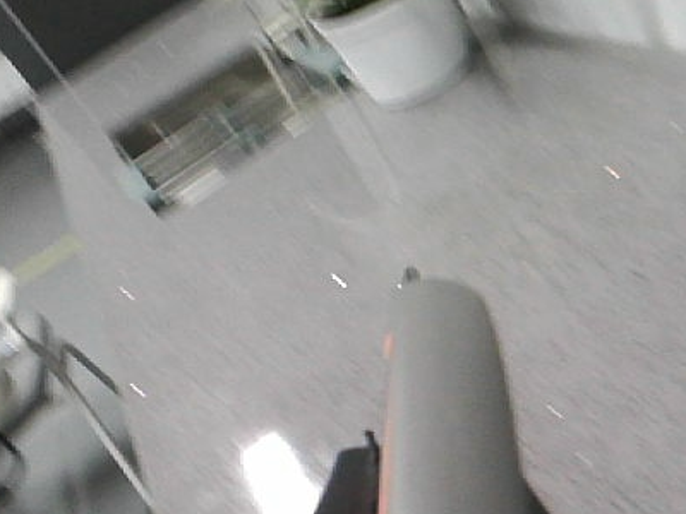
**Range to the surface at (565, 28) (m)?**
I'd say 0.967 metres.

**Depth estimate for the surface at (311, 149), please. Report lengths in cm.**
I'd estimate 109.6 centimetres.

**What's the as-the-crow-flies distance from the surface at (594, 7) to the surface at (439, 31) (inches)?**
Somewhere around 7.3 inches.

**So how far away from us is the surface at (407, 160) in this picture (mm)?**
The surface at (407, 160) sits about 931 millimetres away.

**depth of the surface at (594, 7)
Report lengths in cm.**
89.2 centimetres, roughly.

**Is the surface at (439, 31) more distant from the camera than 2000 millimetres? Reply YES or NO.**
NO

